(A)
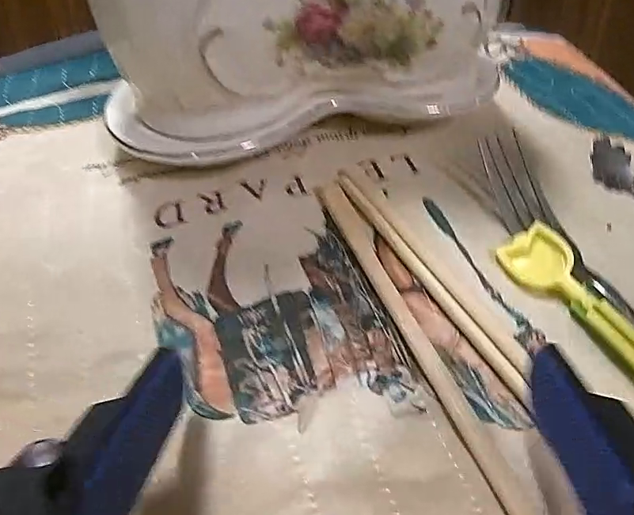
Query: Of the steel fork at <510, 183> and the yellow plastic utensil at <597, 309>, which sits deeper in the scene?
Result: The steel fork.
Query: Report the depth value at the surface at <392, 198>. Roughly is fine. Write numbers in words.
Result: Nineteen centimetres.
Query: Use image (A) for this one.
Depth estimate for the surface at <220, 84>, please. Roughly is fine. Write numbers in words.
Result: Sixteen centimetres.
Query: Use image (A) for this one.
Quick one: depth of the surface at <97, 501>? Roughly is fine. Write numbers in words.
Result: Seven centimetres.
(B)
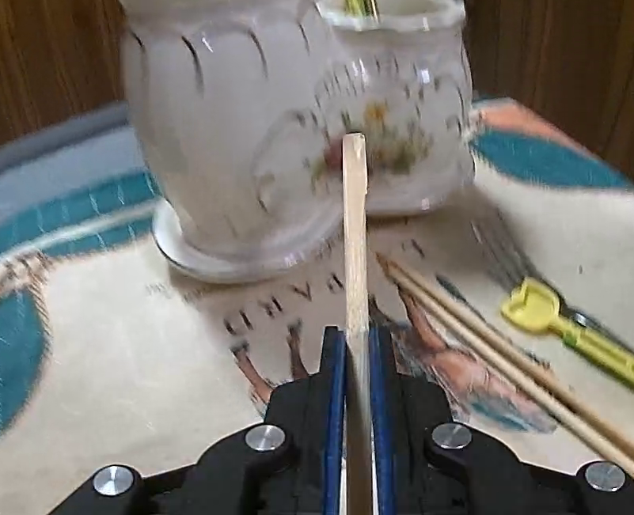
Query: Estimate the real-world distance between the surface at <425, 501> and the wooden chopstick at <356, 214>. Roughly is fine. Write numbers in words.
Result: Ten centimetres.
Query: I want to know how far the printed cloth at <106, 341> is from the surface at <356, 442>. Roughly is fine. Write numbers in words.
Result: Fifteen centimetres.
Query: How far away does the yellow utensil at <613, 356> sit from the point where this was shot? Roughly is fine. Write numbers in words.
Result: Eighteen centimetres.
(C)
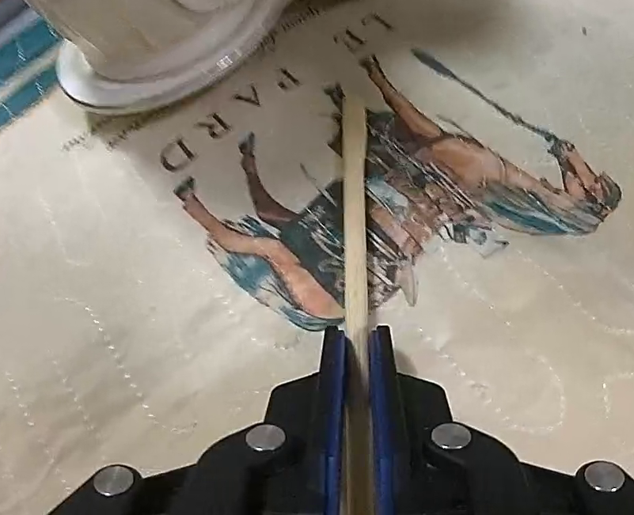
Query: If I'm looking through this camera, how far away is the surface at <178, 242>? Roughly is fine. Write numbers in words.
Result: Sixteen centimetres.
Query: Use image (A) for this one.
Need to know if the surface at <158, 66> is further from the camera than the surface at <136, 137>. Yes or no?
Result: No.
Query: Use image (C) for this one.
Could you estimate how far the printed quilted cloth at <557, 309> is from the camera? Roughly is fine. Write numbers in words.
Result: Thirteen centimetres.
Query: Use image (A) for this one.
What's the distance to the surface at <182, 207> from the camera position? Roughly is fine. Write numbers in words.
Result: Nineteen centimetres.
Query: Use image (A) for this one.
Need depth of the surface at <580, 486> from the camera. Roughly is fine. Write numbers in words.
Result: Eight centimetres.
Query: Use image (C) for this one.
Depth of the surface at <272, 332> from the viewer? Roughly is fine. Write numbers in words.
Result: Fourteen centimetres.
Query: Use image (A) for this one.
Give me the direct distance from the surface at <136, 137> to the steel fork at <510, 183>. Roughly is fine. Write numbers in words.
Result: Sixteen centimetres.
